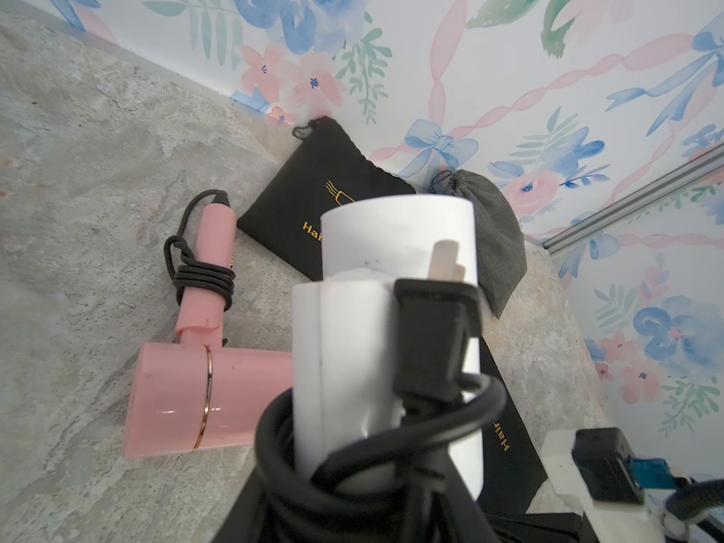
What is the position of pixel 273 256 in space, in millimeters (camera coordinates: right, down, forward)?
(-100, -15, 338)

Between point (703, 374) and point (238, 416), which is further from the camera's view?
point (703, 374)

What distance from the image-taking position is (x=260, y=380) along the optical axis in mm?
215

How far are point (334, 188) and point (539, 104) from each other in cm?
35.9

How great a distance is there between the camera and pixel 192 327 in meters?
0.22

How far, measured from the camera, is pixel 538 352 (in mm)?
575

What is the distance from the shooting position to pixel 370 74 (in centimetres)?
42.6

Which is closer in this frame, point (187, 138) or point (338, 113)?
point (187, 138)

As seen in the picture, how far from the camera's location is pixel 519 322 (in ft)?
1.91

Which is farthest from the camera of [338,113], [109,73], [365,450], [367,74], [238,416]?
[338,113]

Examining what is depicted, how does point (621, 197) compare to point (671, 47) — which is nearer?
point (671, 47)

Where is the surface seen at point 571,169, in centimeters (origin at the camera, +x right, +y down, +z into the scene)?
(42.2, -19.2, 63.3)

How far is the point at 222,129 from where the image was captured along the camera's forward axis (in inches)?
14.60

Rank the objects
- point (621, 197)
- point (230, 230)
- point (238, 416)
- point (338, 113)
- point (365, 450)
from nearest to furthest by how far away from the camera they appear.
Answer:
1. point (365, 450)
2. point (238, 416)
3. point (230, 230)
4. point (338, 113)
5. point (621, 197)

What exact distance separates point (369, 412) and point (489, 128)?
570mm

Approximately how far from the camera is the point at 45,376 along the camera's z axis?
0.20 meters

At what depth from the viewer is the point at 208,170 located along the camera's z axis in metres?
0.34

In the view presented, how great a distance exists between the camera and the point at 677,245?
0.66m

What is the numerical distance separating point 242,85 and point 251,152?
0.342 feet

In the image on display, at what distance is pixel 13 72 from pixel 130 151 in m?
0.10

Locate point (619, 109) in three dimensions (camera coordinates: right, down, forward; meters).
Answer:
(0.426, -0.252, 0.524)

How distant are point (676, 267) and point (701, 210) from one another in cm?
11.3

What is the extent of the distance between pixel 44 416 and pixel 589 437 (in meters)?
0.36
